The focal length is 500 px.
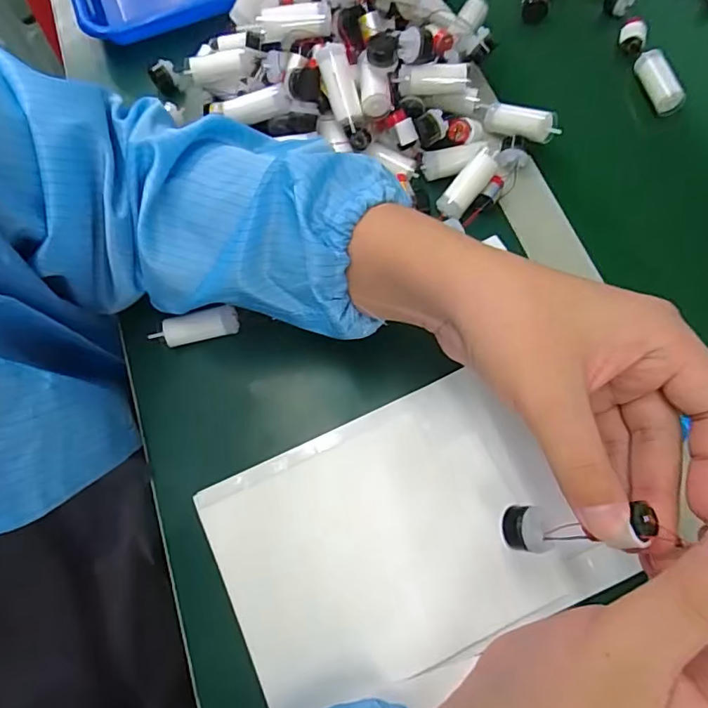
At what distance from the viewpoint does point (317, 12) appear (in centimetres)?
35.1

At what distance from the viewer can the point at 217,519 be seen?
0.31m

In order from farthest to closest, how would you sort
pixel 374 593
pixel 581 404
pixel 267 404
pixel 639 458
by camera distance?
pixel 267 404, pixel 374 593, pixel 639 458, pixel 581 404

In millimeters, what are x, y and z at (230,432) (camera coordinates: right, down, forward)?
(-82, 52, 332)

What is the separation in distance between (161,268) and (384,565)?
21.9 centimetres

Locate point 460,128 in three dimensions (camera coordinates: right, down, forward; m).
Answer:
(0.081, -0.171, 0.381)

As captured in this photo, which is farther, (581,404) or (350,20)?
(350,20)

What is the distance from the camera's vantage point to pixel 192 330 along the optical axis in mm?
341

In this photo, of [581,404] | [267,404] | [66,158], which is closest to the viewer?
[581,404]

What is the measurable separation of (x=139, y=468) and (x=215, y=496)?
51 millimetres

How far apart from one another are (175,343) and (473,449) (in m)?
0.21

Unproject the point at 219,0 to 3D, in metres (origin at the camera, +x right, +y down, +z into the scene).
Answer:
(-0.116, -0.306, 0.434)

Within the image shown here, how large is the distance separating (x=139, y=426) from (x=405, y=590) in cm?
19.9

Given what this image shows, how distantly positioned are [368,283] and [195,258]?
0.10 m

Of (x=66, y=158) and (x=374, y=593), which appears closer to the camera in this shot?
(x=66, y=158)

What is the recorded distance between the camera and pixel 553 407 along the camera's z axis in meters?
0.20

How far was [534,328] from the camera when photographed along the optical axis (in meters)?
0.21

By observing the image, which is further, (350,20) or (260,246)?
(350,20)

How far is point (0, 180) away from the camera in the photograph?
0.735ft

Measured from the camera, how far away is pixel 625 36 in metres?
0.43

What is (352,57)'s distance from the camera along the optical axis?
0.38 metres

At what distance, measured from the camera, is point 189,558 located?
31.7 centimetres

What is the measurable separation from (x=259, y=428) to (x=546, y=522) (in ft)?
0.60
